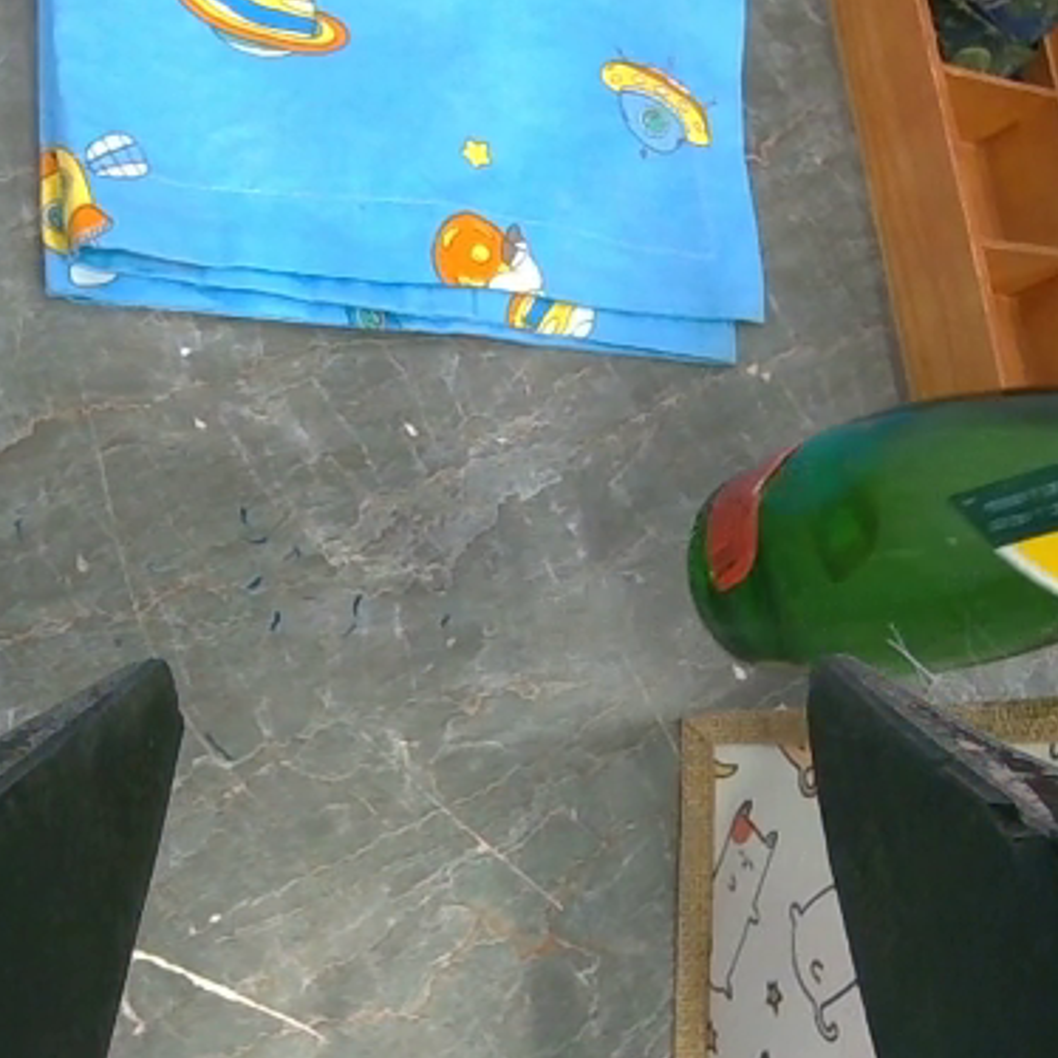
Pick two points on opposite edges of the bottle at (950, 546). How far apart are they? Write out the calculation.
Actual span ≈ 6.4 cm
Edges: (912, 404), (982, 661)
Span in the image = sqrt((982 - 912)^2 + (661 - 404)^2) = 266 px
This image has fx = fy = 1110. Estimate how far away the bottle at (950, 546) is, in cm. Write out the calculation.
Depth = focal length * actual span / span in the image = 1110 * 6.4 / 266 = 26.7 cm
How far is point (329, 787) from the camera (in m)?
0.35
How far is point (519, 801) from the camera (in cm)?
37.5
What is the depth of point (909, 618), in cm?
25.9
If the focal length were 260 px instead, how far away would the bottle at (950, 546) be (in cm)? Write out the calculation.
Depth = focal length * actual span / span in the image = 260 * 6.4 / 266 = 6.3 cm
